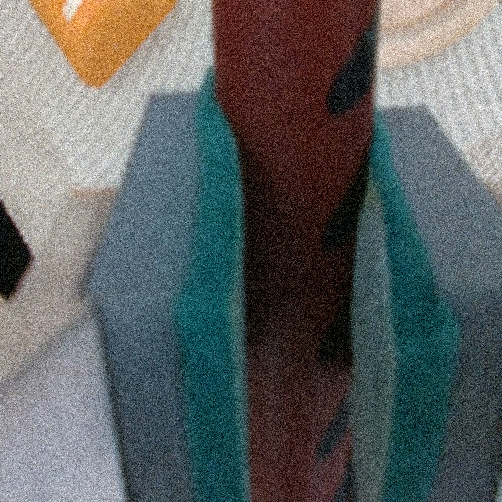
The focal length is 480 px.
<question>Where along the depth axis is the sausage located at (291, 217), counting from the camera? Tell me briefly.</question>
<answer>Estimated at 7.7 cm.</answer>
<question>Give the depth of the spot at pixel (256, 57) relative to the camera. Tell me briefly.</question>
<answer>Looks like 7.1 cm.</answer>
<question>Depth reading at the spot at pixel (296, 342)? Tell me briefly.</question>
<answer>Approximately 8.5 cm.</answer>
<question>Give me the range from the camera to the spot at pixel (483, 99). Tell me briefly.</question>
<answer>That's 23.2 cm.</answer>
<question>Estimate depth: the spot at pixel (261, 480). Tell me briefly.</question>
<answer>Roughly 9.6 cm from the viewpoint.</answer>
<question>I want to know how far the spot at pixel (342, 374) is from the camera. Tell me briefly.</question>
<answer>Around 9.0 cm.</answer>
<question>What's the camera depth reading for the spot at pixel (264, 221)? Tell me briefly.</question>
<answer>The camera is 7.8 cm from the spot at pixel (264, 221).</answer>
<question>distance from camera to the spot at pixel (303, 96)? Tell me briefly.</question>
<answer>The spot at pixel (303, 96) sits about 7.1 cm away.</answer>
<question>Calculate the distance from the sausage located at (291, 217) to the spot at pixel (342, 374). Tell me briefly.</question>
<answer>That's roughly 2.7 cm.</answer>
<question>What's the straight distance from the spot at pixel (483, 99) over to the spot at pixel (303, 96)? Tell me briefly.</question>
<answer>Best guess: 19.6 cm.</answer>
